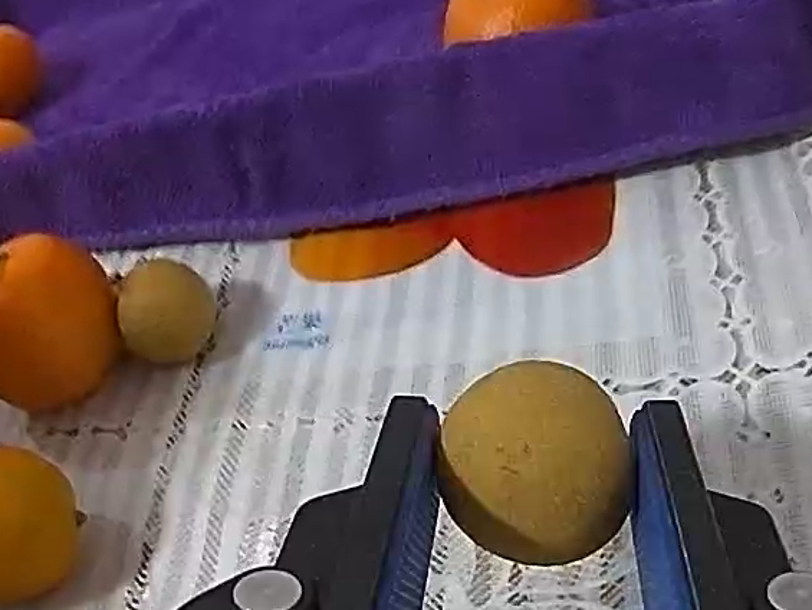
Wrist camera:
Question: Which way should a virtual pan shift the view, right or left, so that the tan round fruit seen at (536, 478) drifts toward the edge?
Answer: left

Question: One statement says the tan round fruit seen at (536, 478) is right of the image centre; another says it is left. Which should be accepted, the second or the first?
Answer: the first

